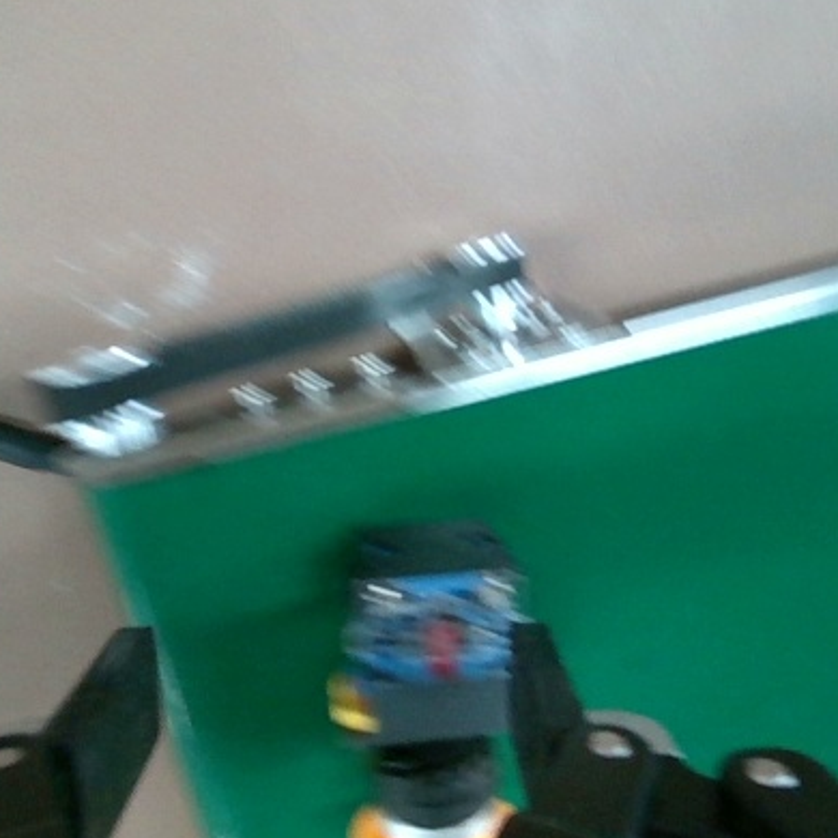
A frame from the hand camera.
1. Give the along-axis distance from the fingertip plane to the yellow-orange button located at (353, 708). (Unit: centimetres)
1.6 centimetres
